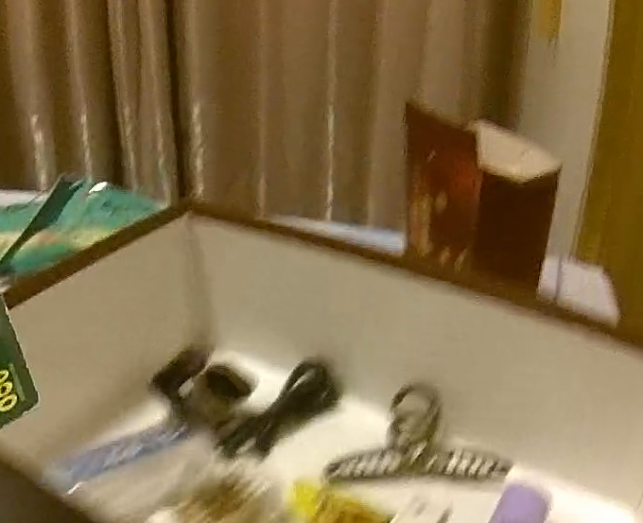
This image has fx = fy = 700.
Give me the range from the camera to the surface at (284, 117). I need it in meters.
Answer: 1.42
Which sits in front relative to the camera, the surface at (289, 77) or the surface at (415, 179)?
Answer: surface at (415, 179)
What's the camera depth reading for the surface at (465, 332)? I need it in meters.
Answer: 0.37
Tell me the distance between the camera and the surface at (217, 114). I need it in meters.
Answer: 1.42
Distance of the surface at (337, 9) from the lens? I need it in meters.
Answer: 1.29
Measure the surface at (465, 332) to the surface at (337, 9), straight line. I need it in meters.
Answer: 1.05
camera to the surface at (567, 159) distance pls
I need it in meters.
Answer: 0.70
